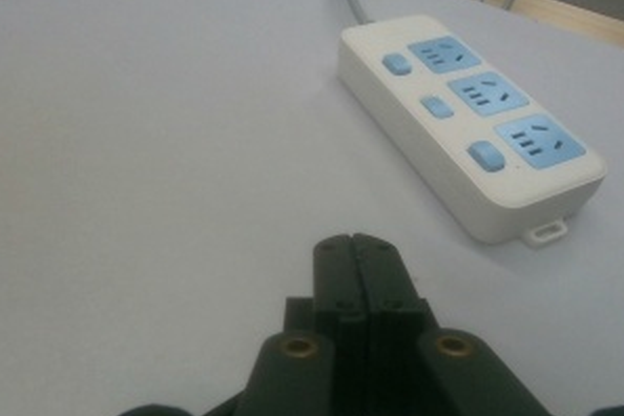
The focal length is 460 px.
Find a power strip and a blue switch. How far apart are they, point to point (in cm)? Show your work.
Power strip: at (509, 171), depth ≈ 21.3 cm
Blue switch: at (486, 152), depth ≈ 21.7 cm
Difference across the image ≈ 1.3 cm
Depth difference = 21.7 − 21.3 = 0.4 cm
Total distance = √(difference across the image² + depth difference²) = √(1.3² + 0.4²) = 1.4 cm
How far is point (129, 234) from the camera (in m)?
0.22
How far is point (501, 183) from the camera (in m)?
0.21
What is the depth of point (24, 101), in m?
0.28
